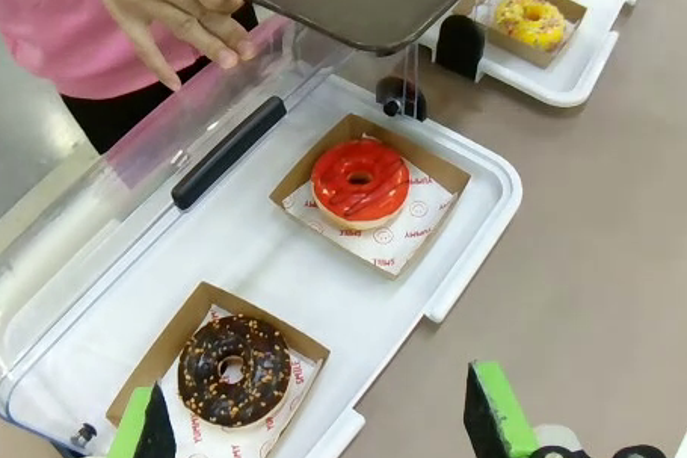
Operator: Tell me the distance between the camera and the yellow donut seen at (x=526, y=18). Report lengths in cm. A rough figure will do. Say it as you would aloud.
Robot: Sixty-one centimetres.
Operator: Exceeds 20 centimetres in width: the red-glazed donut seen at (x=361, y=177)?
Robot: No.
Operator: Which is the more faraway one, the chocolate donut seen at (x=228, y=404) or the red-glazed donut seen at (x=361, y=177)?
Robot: The red-glazed donut.
